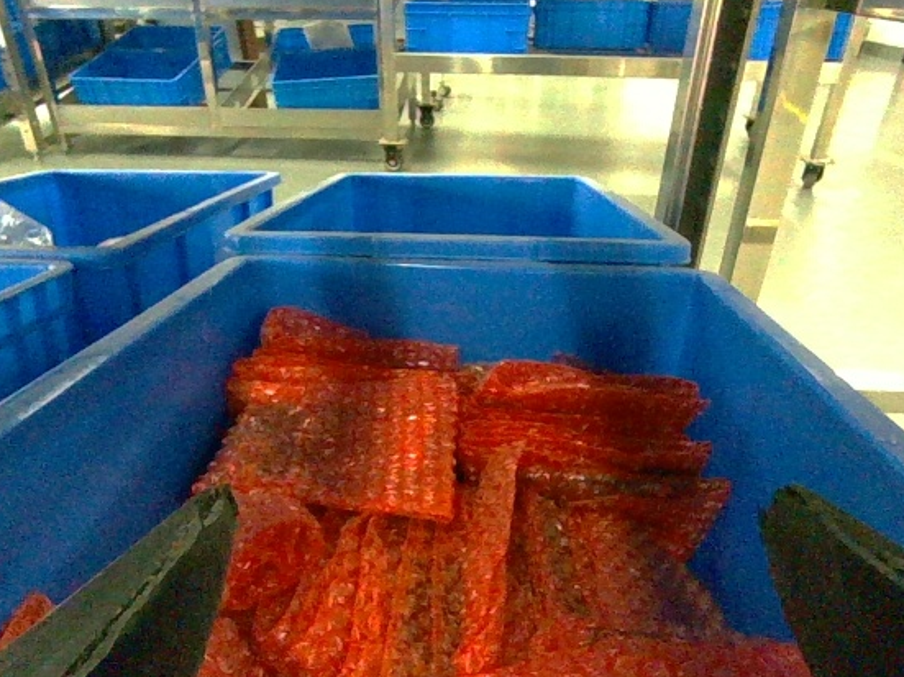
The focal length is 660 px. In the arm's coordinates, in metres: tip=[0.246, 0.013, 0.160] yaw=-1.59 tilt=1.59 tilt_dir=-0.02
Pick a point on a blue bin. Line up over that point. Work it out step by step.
Blue bin: pixel (817, 394)
Where the gripper would land: below the picture
Gap right in the picture ≈ 0.157 m
Gap up in the picture ≈ 0.170 m
Picture right, in the arm's axes = (cos(yaw), sin(yaw)) = (cos(-1.59), sin(-1.59)) = (-0.019, -1.000)
Picture up, in the arm's axes = (-sin(yaw), cos(yaw)) = (1.000, -0.019)
Move = gap right * picture right + gap up * picture up = 0.157 * (-0.019, -1.000) + 0.170 * (1.000, -0.019) = (0.167, -0.160) m
New position = tip + move = (0.246, 0.013) + (0.167, -0.160) = (0.413, -0.147) m
Length of the move = sqrt(0.167^2 + (-0.160)^2) = 0.231 m
Already lined up (within 0.02 m)? 0.231 >= 0.02, so no
